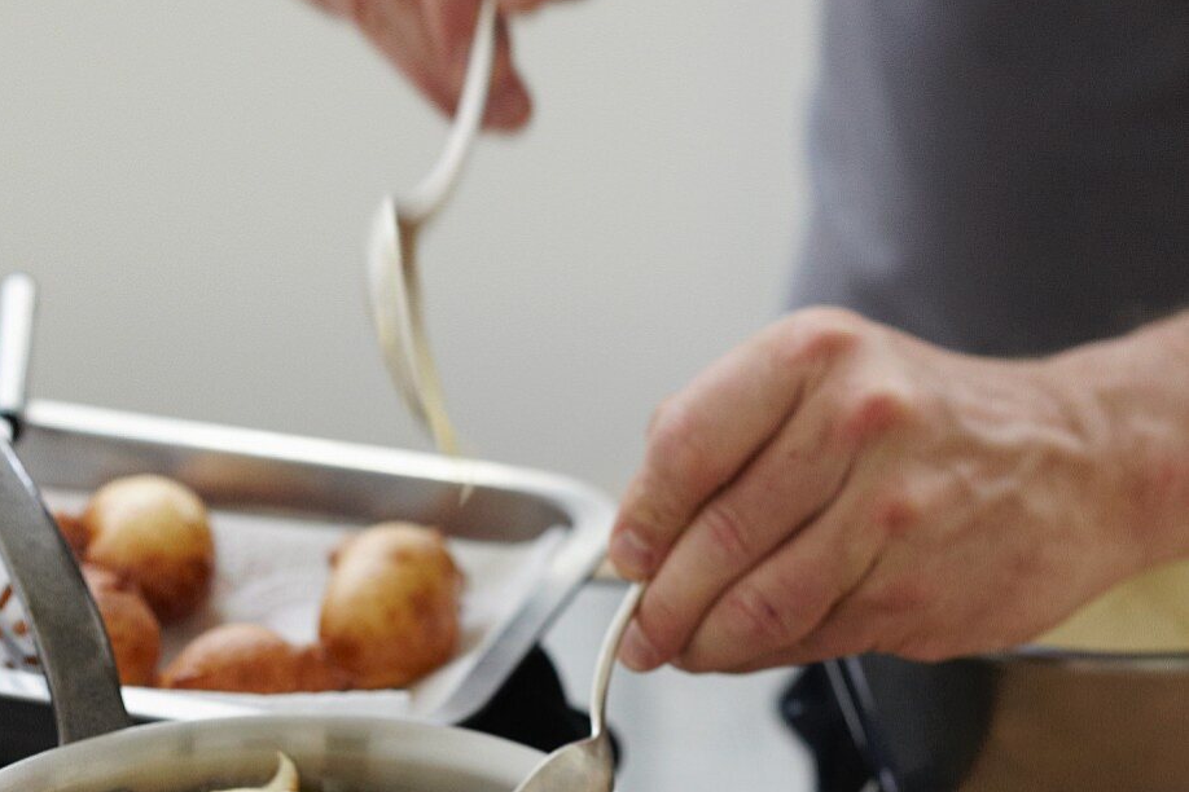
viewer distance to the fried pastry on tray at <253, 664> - 95.6 cm
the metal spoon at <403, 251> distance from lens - 87.5 cm
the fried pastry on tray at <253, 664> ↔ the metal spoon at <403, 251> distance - 16.3 cm
